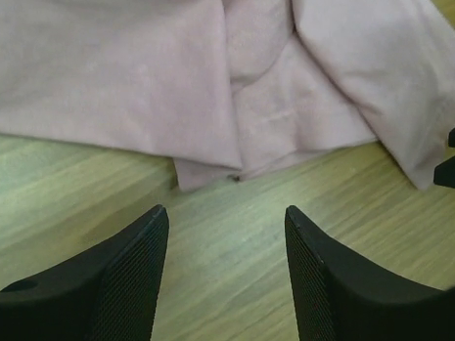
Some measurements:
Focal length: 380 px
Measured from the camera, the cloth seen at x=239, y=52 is twenty centimetres away.
